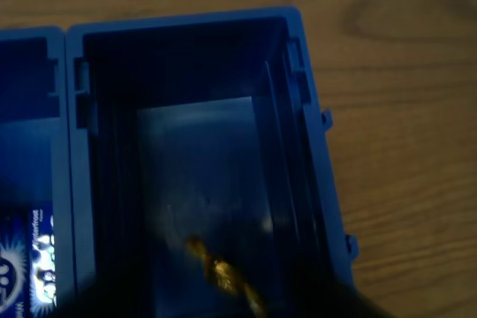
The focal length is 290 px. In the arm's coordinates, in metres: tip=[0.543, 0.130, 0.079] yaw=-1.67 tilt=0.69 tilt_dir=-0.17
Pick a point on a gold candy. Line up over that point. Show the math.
Gold candy: at (221, 270)
Where the gripper would land: (213, 235)
Error right in the image ≈ 0.005 m
Error up in the image ≈ -0.020 m
Image right, in the arm's axes = (cos(yaw), sin(yaw)) = (cos(-1.67), sin(-1.67)) = (-0.099, -0.995)
Image up, in the arm's axes = (-sin(yaw), cos(yaw)) = (0.995, -0.099)
Move = error right × image right + error up × image up = 0.005 × (-0.099, -0.995) + (-0.020) × (0.995, -0.099) = (-0.020, -0.003) m
New position = tip + move = (0.543, 0.130) + (-0.020, -0.003) = (0.523, 0.127) m
Distance to move = √((-0.020)² + (-0.003)²) = 0.02022 m
Lined up before the move (within 0.02 m)? 0.02022 ≥ 0.02, so no
